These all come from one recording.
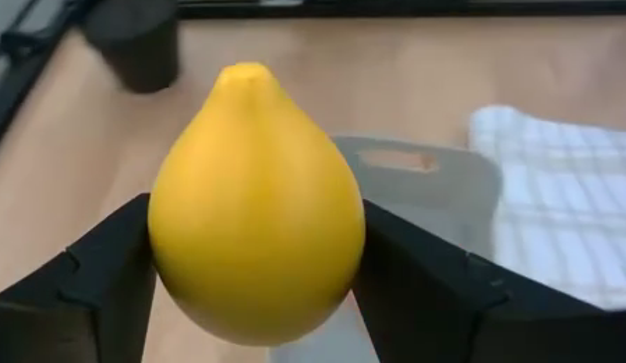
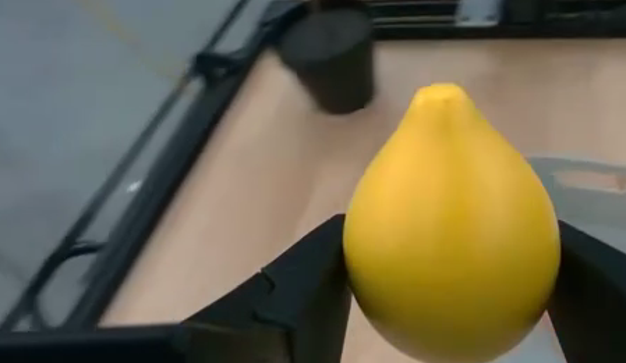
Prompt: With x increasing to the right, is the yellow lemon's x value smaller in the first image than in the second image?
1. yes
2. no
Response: 1

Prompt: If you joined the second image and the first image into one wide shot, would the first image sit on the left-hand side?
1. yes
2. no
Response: 2

